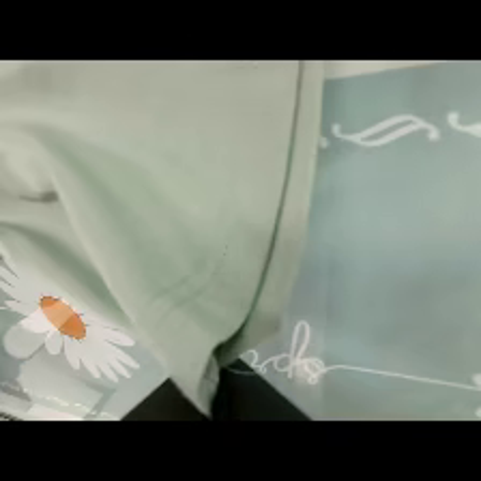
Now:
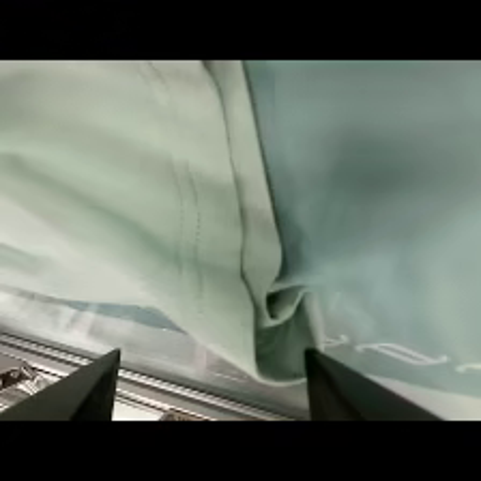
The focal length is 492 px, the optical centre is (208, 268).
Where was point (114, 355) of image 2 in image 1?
on the gripper
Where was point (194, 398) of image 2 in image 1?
out of view
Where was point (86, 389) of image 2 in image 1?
on the gripper
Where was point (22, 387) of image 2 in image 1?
out of view
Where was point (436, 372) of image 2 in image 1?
out of view
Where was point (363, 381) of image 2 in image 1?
on the gripper
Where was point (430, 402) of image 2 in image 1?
out of view
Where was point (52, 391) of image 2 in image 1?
on the gripper
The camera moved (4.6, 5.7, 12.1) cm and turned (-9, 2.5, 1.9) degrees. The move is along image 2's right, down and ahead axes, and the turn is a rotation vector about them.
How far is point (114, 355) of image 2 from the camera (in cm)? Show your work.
Same point in image 1: it moves with the camera, so can't triangulate
Depth by eye ≈ 18.8 cm
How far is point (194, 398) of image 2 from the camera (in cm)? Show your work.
Same point in image 1: out of view, so can't triangulate
Depth by eye ≈ 31.7 cm
